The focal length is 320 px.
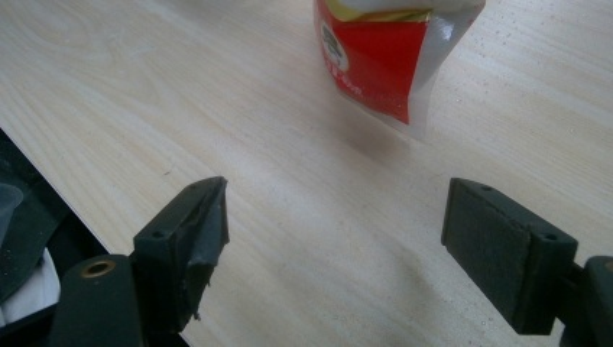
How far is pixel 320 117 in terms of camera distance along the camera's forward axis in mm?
159

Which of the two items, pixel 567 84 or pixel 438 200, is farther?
pixel 567 84

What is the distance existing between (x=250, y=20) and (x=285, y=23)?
2.3 centimetres

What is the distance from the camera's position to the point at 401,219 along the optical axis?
0.13 m

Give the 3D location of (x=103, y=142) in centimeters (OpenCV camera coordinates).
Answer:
(-10.2, -1.6, 15.7)

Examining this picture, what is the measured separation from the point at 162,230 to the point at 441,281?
101 millimetres

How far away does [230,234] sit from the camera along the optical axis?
0.13 meters

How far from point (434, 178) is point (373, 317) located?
0.214 ft

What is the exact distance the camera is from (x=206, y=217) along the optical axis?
7.9cm

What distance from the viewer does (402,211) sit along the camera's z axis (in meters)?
0.13

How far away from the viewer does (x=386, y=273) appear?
4.74 inches

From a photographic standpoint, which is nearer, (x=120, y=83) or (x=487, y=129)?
(x=487, y=129)

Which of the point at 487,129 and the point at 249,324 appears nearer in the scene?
the point at 249,324

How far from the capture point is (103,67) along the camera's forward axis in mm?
185

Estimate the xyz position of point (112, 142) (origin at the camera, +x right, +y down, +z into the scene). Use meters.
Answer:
(-0.097, -0.016, 0.157)

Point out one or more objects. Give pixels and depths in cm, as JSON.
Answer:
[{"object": "pouch", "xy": [383, 49], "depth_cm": 10.7}]

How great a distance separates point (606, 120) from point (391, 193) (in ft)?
0.37

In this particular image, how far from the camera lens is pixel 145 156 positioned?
0.497 feet
